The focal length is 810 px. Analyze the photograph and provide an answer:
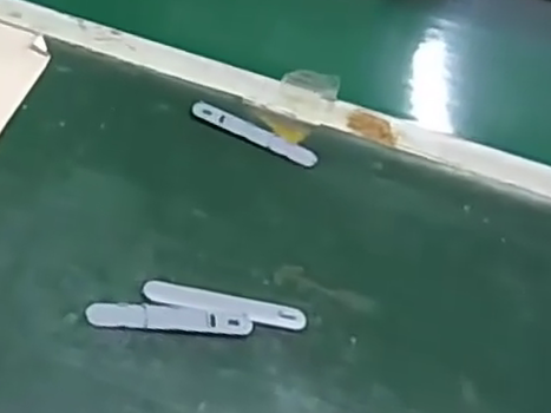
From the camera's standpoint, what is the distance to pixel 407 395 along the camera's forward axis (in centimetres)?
50.6

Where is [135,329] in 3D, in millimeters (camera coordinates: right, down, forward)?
(-82, 71, 477)

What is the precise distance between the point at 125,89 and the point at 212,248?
15.4 centimetres

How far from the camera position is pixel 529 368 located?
0.549m

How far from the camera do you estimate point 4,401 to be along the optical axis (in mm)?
418

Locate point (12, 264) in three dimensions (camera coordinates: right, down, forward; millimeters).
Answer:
(-156, 37, 473)

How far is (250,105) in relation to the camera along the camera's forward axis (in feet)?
2.113

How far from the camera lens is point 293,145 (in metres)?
0.624

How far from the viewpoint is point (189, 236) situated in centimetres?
53.7

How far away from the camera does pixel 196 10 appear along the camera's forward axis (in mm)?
1049

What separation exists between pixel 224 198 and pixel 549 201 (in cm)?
24.0

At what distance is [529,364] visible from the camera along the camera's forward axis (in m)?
0.552

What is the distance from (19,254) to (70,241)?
0.034 m

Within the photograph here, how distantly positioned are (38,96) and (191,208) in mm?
144

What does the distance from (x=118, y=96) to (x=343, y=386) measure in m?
0.257

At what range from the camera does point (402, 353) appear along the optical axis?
1.733ft

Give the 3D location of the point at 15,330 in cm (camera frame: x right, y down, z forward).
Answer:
(-14.5, 7.2, 44.7)
